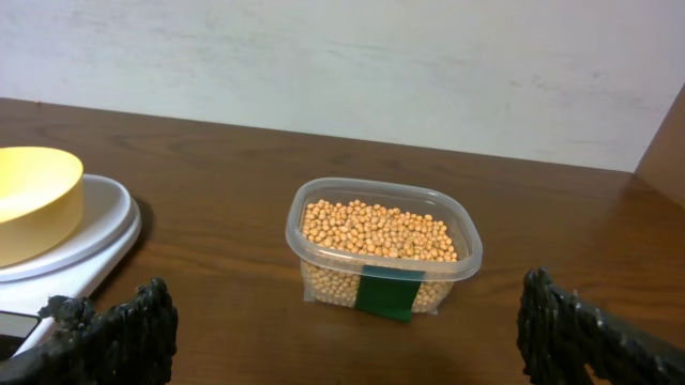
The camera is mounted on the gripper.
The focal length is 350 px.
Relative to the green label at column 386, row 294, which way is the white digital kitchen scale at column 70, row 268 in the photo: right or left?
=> left
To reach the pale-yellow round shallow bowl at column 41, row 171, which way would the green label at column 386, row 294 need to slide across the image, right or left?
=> left
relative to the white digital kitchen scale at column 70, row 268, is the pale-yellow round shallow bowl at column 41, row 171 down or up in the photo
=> up
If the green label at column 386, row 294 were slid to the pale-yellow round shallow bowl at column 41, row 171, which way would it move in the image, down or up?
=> up
